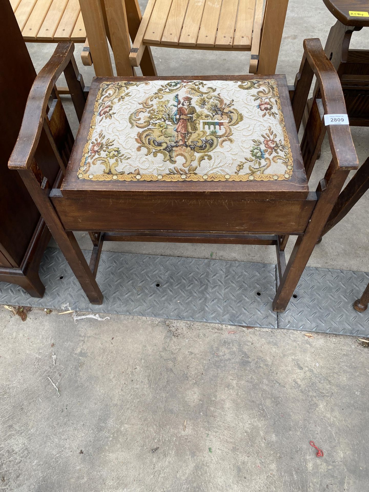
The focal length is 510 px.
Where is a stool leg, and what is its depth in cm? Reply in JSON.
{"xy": [309, 236], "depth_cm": 109.6}
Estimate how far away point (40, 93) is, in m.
1.023
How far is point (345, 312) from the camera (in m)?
1.367
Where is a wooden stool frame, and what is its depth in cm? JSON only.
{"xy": [252, 231], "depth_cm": 110.8}
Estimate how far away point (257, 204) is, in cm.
103.7
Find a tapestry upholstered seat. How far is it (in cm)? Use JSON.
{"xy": [188, 132], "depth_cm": 106.4}
